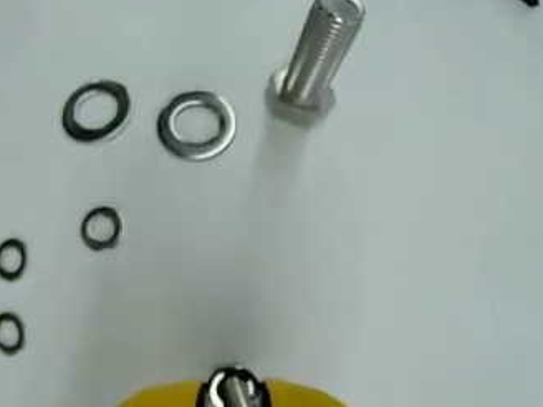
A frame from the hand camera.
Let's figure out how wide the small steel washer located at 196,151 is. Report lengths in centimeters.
3.6 centimeters

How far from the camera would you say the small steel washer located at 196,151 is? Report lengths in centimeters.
15.2 centimeters

